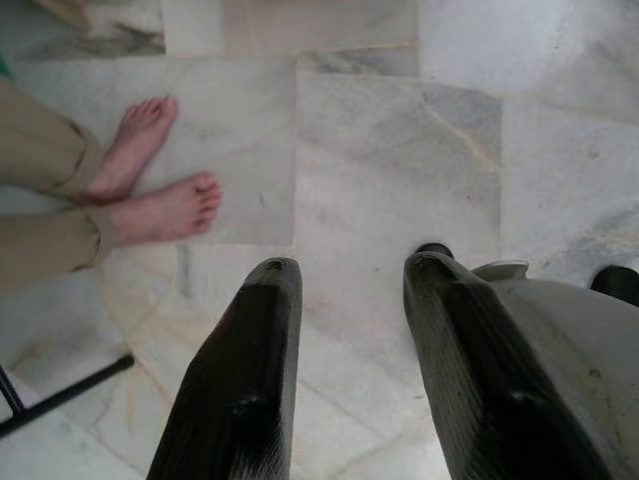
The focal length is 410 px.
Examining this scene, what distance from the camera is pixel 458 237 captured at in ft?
2.096

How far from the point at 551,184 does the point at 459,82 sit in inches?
8.43

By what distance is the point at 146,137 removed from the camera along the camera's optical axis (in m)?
0.692

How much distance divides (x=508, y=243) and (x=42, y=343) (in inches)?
35.03

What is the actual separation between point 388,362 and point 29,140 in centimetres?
59.4

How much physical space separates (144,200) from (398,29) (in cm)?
50.6

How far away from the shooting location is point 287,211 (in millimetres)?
682

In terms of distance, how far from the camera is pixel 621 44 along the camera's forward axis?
60.7 cm

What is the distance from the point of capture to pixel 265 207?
2.259 ft

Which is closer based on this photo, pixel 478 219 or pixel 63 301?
pixel 478 219

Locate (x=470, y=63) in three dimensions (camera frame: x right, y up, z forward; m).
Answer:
(0.235, 0.279, 0.637)

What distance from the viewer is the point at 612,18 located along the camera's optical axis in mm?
609

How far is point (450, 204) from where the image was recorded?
0.641 meters

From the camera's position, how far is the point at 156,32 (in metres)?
0.731

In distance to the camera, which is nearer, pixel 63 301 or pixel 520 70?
pixel 520 70

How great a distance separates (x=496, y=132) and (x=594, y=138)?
14.4 centimetres

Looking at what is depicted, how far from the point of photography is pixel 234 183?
2.291ft

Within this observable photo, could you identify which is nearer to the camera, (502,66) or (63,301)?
(502,66)

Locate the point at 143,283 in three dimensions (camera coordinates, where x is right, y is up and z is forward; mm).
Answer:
(-329, -81, 737)

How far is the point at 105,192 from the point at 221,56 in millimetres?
306

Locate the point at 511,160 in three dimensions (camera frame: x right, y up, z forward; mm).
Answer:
(295, 123, 627)
